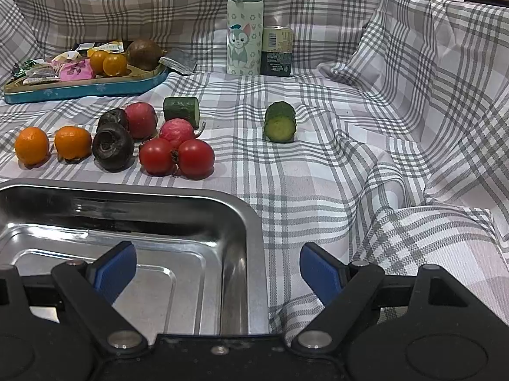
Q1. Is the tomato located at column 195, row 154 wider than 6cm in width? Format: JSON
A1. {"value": false}

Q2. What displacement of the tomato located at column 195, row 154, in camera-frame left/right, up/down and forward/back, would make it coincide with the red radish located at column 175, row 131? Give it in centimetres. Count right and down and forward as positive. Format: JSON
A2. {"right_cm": -2.1, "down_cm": -2.4, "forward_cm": 2.4}

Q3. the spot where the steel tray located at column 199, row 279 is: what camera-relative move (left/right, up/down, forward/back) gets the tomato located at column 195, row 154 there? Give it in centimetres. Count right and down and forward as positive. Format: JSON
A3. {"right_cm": 0.8, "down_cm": 9.1, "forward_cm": -6.4}

